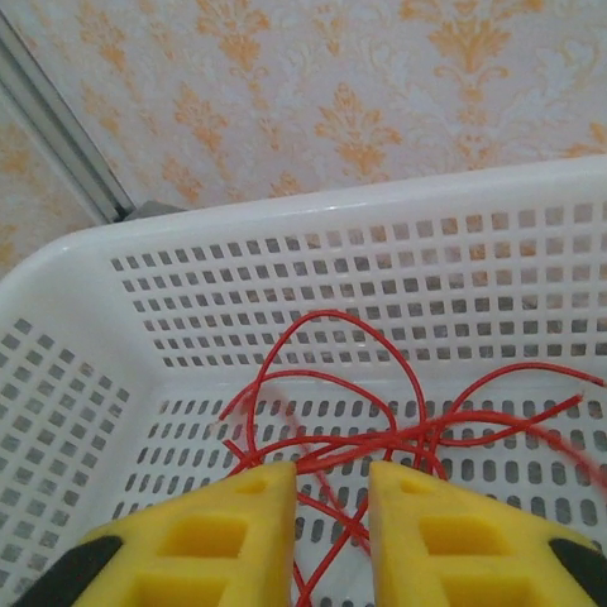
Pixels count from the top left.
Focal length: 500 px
What advance is still needed to bring the fingertips level with the white basket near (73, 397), in millimeters?
Answer:
approximately 145 millimeters
Give the lateral move that would center the gripper on the white basket. I need it in millimeters.
Answer:
140 millimeters left
